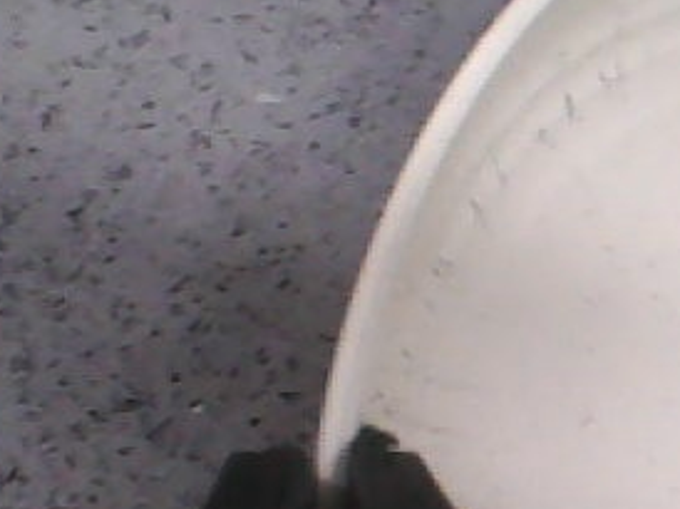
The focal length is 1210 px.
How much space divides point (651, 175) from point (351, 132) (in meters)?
0.052

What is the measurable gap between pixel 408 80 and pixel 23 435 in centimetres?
8.7

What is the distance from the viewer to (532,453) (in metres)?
0.161

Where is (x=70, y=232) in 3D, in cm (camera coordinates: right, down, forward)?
(-4.3, -0.4, 19.2)

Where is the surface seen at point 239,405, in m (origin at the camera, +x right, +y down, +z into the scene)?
(-0.016, 0.024, 0.190)

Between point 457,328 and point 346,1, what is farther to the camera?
point 346,1

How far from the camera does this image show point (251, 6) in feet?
0.681

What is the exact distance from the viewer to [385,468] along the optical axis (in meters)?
0.115

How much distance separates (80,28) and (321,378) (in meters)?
0.070

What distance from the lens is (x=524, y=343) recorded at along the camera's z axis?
16.3 centimetres

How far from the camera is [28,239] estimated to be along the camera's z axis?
191 mm

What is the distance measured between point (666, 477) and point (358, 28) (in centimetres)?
9.0

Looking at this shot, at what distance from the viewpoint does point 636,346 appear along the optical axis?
174 mm

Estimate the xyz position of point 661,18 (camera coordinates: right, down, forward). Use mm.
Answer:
(47, -34, 179)

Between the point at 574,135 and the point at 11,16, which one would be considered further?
the point at 11,16

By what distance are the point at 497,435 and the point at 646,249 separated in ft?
0.126

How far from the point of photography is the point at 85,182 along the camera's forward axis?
195 millimetres

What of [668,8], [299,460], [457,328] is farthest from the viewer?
[668,8]

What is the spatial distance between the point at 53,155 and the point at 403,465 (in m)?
0.102

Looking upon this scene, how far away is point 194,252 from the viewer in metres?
0.195

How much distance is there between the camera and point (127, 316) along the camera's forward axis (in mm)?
191

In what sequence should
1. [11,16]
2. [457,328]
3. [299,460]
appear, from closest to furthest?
[299,460]
[457,328]
[11,16]

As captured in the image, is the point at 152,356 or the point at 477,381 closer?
the point at 477,381
